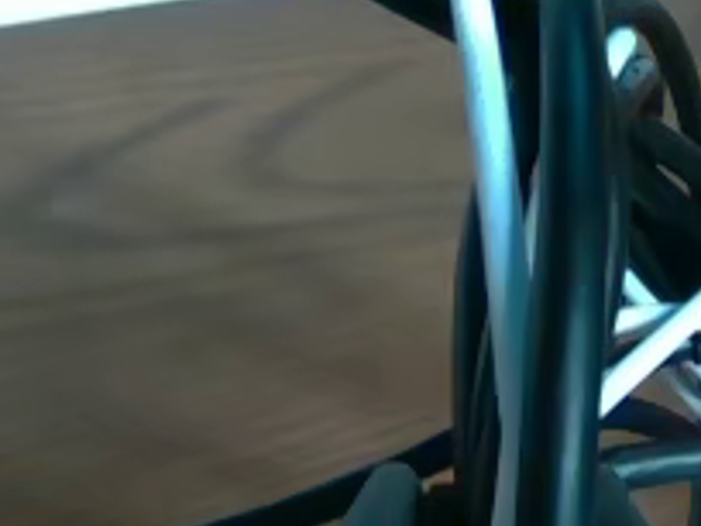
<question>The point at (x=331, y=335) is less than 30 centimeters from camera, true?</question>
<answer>no</answer>
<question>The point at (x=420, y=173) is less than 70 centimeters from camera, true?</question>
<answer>yes</answer>
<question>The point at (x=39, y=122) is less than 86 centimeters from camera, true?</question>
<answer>yes</answer>
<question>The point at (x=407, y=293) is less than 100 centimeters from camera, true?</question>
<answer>yes</answer>
